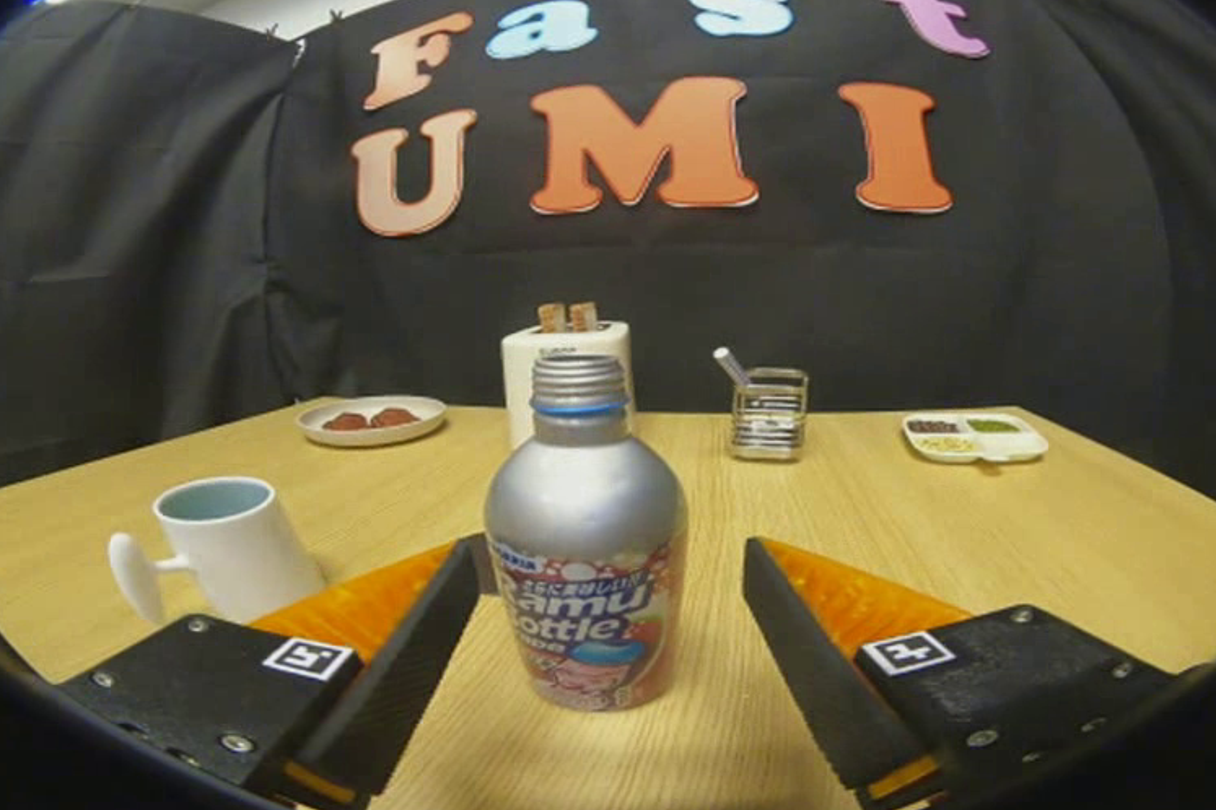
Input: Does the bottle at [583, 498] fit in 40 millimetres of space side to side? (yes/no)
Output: no
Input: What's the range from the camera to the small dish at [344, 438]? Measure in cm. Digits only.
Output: 63.6
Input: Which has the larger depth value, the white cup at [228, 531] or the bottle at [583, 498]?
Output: white cup
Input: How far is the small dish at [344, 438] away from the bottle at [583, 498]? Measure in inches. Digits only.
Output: 22.7
